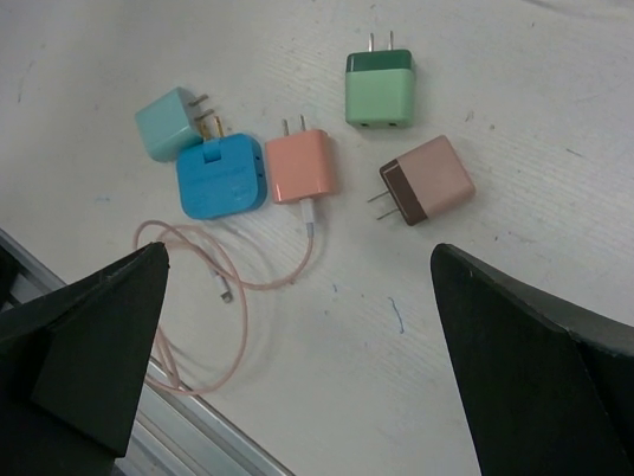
If the photo were rotated 90 degrees clockwise, which would be further left: the green charger near (379, 89) or the blue charger near (220, 180)?
A. the green charger
B. the blue charger
Answer: B
Which way, left or right in the image, would the blue charger near (220, 180) be shoved if the green charger near (379, 89) were pushed straight into it?
A. right
B. left
Answer: B
From which side should air be blown at the blue charger near (220, 180) to move it toward the photo's middle, left or right?
A. right
B. left
Answer: B
In top-left-origin pixel coordinates, is the y of the blue charger near (220, 180) minus the y of the green charger near (379, 89) negative or positive?
A. negative
B. positive
Answer: B
